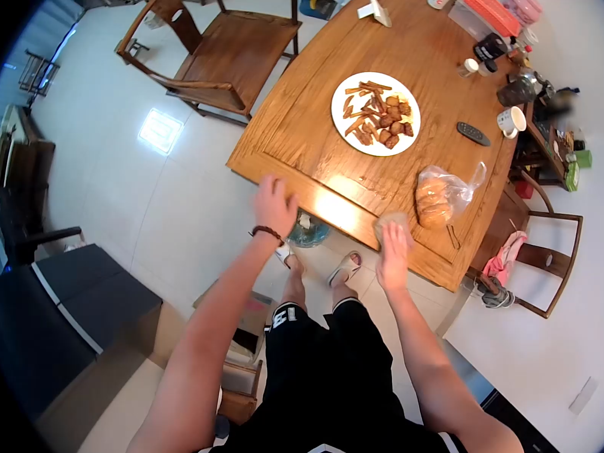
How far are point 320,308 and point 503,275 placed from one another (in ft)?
3.93

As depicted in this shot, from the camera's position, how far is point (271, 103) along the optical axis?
0.55m

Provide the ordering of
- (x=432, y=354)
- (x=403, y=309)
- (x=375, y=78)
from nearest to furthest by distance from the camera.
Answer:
(x=432, y=354), (x=403, y=309), (x=375, y=78)

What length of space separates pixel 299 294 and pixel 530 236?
1.35 m

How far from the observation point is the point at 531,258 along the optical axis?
0.81 meters

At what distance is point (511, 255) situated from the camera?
35.86 inches

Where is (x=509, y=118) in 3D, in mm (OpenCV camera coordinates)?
(672, -360, 476)

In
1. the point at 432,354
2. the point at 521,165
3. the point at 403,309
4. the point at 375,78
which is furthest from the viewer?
the point at 521,165

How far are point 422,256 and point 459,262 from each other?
0.489 ft

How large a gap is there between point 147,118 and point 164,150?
116.3 cm

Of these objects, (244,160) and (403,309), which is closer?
(403,309)

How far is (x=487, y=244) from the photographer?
0.98 m

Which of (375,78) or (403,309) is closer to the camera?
(403,309)

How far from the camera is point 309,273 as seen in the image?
4.761ft

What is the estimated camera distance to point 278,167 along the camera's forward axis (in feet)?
1.86

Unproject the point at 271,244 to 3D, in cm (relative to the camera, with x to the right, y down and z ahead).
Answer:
(-6.1, 3.6, 46.0)

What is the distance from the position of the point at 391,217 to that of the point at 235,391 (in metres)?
1.54

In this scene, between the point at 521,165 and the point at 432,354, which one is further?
the point at 521,165

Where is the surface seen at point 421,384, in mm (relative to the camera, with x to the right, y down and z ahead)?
(204, 287, 304)

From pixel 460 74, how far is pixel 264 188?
739 mm

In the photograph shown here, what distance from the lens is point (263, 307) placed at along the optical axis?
1.23 metres

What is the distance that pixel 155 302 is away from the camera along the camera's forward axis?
1.49 metres

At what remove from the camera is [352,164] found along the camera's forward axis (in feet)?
1.88
